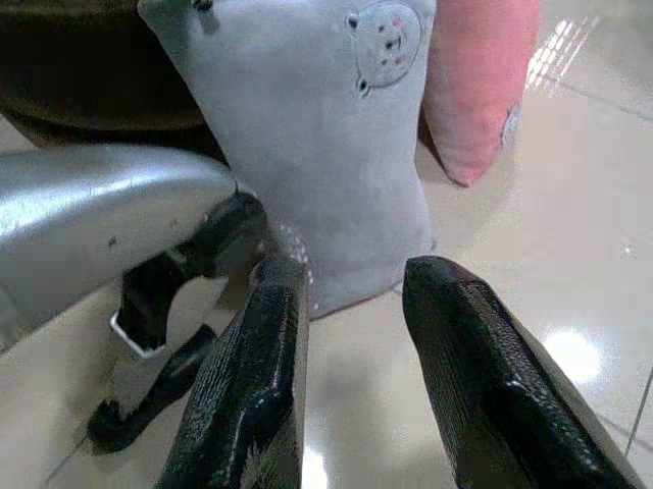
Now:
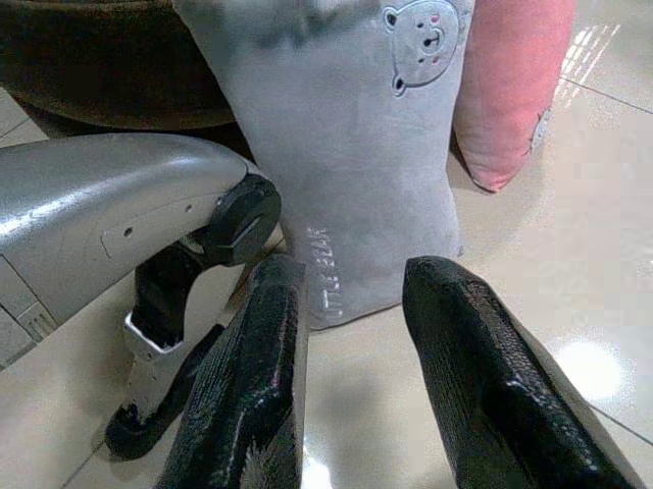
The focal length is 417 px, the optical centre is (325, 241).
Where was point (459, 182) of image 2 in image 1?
[433, 176]
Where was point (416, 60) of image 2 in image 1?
[379, 62]
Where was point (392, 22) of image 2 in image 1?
[353, 26]
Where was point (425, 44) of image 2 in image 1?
[387, 46]
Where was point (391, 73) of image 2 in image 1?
[354, 75]
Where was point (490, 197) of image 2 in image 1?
[463, 190]
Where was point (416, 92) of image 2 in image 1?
[380, 92]
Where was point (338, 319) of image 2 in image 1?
[314, 312]
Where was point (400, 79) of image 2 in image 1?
[363, 81]
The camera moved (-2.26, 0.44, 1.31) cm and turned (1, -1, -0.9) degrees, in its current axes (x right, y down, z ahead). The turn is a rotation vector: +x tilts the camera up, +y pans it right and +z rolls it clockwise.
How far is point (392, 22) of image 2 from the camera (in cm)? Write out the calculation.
In image 1: (353, 26)
Lens distortion: small
Without the rotation = (353, 26) rotated by (-1, 1, 0.9) degrees = (363, 35)
Parallax in x = 363 − 392 = -29 px
Pixels from centre = 363 − 325 = 38 px
Depth = (focal length × move right − pixels from centre × move ahead) ÷ parallax = (417 × (-2.26) − 38 × 1.31) ÷ (-29) = (-942.42 − 49.78) ÷ (-29) = -992.2 ÷ (-29) = 34.2 cm
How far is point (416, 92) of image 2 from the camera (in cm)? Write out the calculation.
In image 1: (380, 92)
Lens distortion: small
Without the rotation = (380, 92) rotated by (-1, 1, 0.9) degrees = (389, 101)
Parallax in x = 389 − 416 = -27 px
Pixels from centre = 389 − 325 = 64 px
Depth = (focal length × move right − pixels from centre × move ahead) ÷ parallax = (417 × (-2.26) − 64 × 1.31) ÷ (-27) = (-942.42 − 83.84) ÷ (-27) = -1026.26 ÷ (-27) = 38.0 cm
